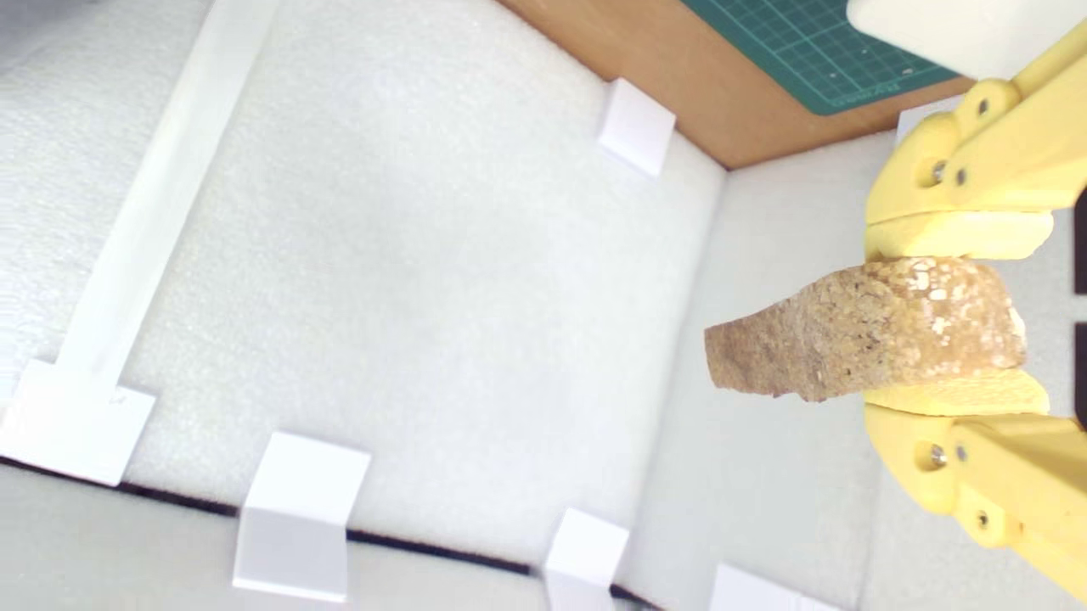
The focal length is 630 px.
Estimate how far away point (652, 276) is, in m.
0.614
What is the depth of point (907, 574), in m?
0.414
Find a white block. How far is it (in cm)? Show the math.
Location: (639, 121)
Opposite edges: (619, 156), (652, 98)
Span in pixels = sqrt((652 - 619)^2 + (156 - 98)^2) = 67 px
Real span: about 6.5 cm
Depth = focal length * real span / span in pixels = 630 * 6.5 / 67 = 61.1 cm
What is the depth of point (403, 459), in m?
0.493
